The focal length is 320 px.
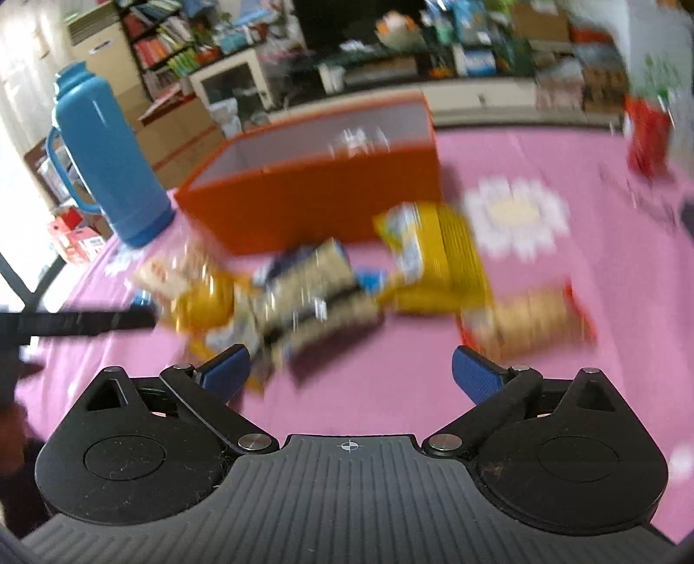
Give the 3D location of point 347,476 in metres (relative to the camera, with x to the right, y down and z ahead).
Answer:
(-0.001, 0.035, 0.048)

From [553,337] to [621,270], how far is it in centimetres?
12.4

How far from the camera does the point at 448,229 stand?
258 millimetres

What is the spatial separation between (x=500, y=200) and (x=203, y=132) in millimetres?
1625

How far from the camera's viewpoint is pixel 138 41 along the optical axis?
149.9cm

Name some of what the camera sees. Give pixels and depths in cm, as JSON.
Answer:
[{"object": "red-edged packet", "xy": [526, 318], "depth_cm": 19.5}, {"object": "yellow packet", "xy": [438, 256], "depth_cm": 23.7}]

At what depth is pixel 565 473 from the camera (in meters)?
0.04

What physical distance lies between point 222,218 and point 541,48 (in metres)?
1.62

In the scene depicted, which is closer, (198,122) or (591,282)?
(591,282)

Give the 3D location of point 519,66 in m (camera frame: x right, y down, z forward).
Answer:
(0.741, -0.919, 1.091)

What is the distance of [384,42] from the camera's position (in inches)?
50.27

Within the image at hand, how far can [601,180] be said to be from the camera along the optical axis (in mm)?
318

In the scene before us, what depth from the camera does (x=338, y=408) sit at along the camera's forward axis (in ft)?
0.69

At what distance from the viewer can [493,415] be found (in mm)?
65

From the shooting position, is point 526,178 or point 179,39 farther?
point 179,39

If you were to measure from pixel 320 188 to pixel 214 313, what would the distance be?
14.2cm

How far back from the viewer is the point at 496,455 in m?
0.05

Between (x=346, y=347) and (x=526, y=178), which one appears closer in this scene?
(x=346, y=347)
